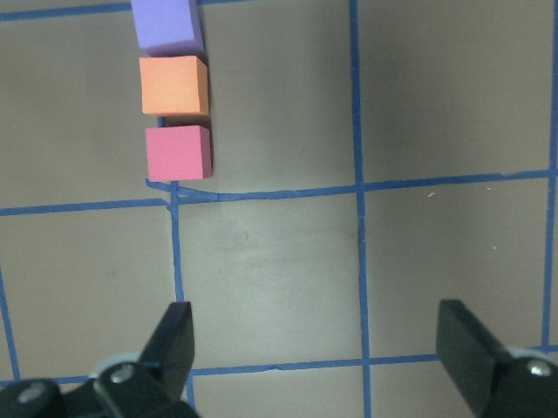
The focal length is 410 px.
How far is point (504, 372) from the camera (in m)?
0.10
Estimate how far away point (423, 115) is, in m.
0.47
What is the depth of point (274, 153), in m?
0.47
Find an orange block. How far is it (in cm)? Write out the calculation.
Position in the image: (173, 82)
Edge pixels: (142, 87), (206, 85)
Apparent span = sqrt((206 - 142)^2 + (87 - 85)^2) = 64 px
Actual span: about 6.6 cm
Distance = focal length * actual span / apparent span = 410 * 6.6 / 64 = 42.3 cm
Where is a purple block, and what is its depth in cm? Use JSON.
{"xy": [167, 23], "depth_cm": 40.0}
